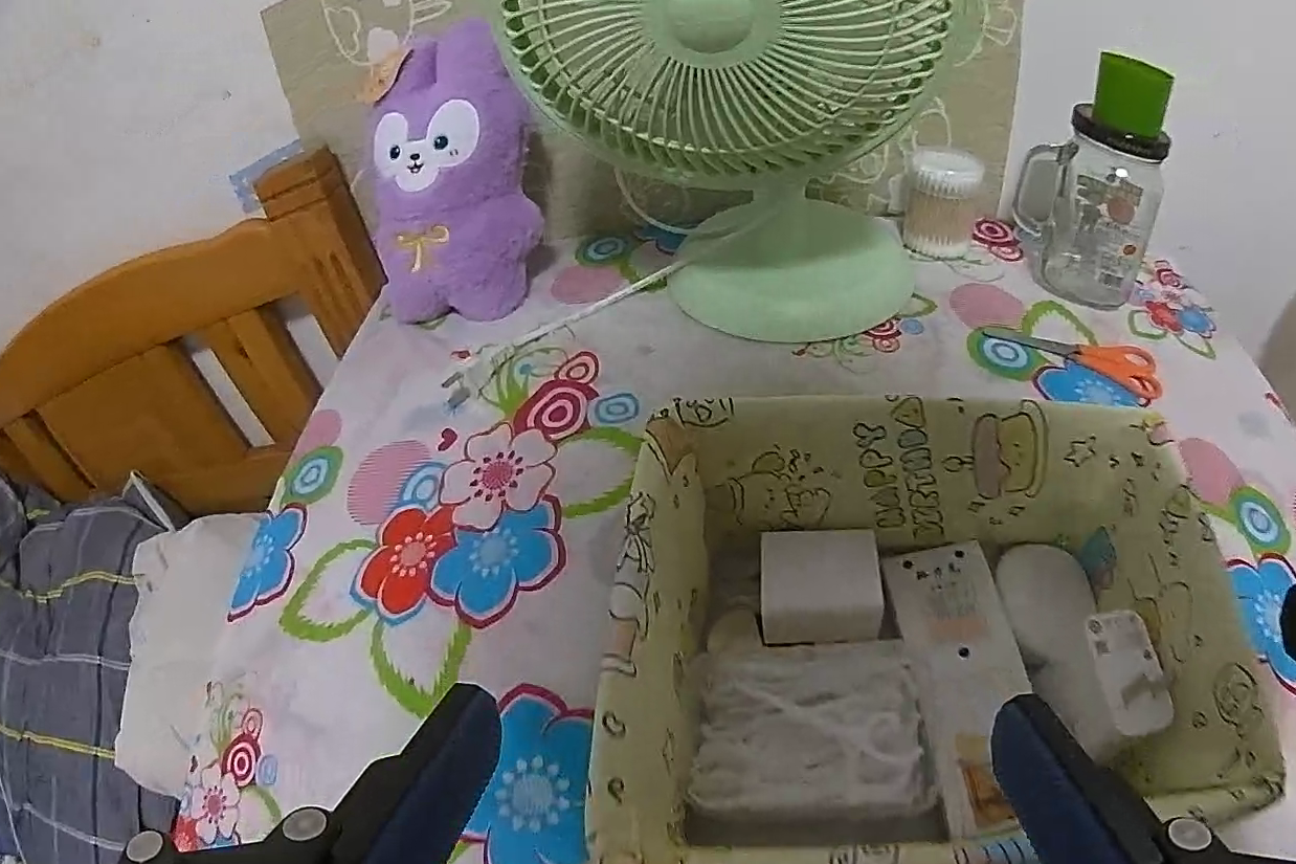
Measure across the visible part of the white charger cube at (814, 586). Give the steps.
Real size ~ 4.5 cm
Edge pixels: (760, 589), (881, 583)
Size in pixels = sqrt((881 - 760)**2 + (589 - 583)**2) = 121 px
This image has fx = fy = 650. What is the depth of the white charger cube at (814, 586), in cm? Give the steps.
Depth = focal length * real size / size in pixels = 650 * 4.5 / 121 = 24.2 cm
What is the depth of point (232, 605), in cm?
29.2
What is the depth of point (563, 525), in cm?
31.6
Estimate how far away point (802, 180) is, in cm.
30.6
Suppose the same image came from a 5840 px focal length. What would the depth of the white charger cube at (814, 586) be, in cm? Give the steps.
Depth = focal length * real size / size in pixels = 5840 * 4.5 / 121 = 217.2 cm
